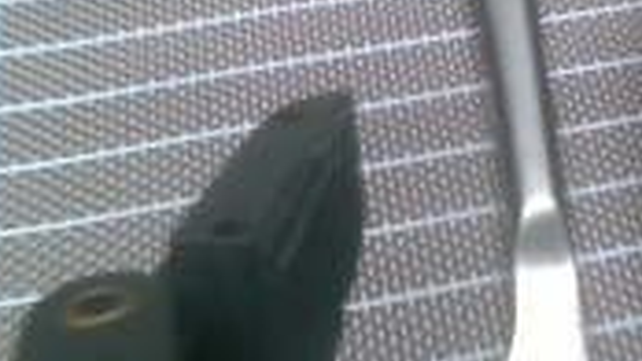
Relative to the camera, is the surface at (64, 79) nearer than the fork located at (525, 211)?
No.
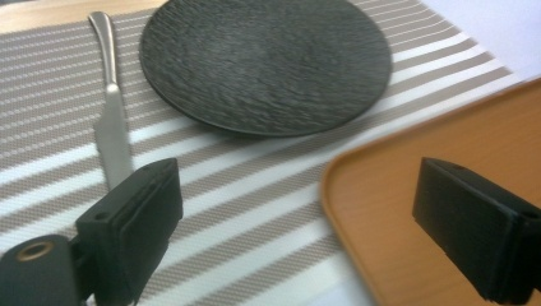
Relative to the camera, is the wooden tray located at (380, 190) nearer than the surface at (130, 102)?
Yes.
